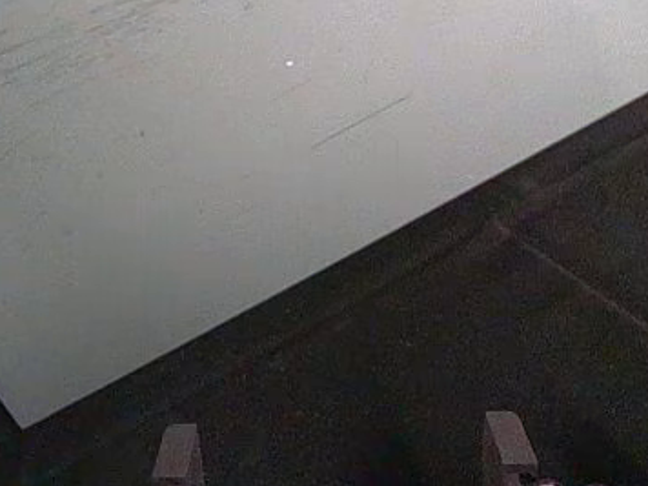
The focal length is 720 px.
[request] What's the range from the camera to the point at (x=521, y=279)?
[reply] About 37.9 centimeters
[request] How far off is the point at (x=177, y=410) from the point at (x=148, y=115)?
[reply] About 36.2 centimeters
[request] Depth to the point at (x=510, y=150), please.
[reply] About 84.2 centimeters
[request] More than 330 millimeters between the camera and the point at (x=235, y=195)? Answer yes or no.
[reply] Yes
